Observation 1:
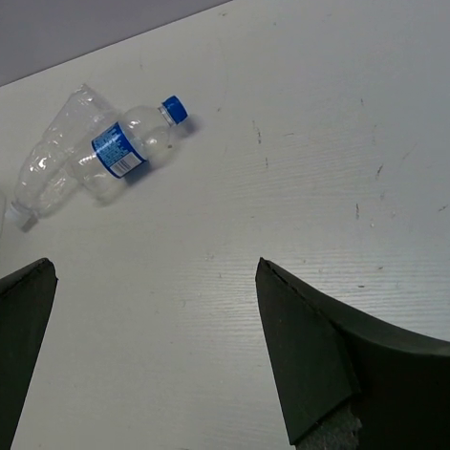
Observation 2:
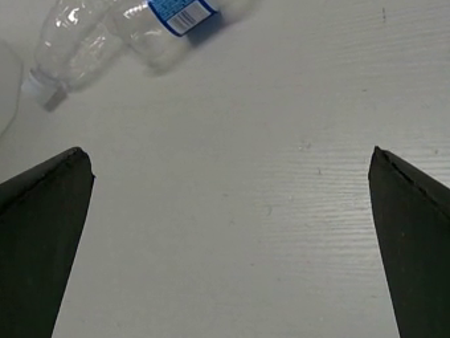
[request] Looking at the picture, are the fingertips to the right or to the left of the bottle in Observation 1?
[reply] right
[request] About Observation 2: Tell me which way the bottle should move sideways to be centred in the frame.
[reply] right
